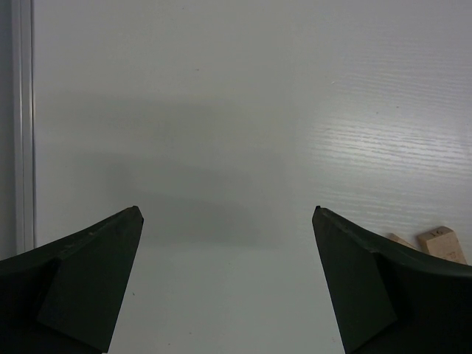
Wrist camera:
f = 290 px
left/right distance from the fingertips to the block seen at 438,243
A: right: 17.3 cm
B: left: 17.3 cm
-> A
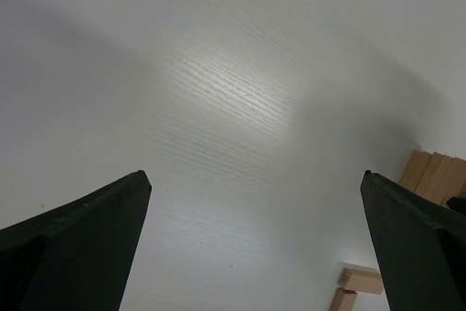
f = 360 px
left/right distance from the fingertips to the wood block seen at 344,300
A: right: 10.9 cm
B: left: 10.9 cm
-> A
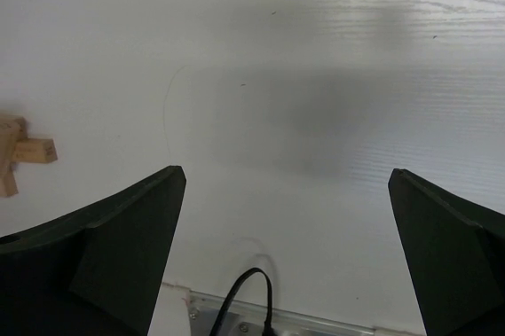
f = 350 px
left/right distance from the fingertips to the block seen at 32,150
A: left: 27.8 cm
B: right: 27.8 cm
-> A
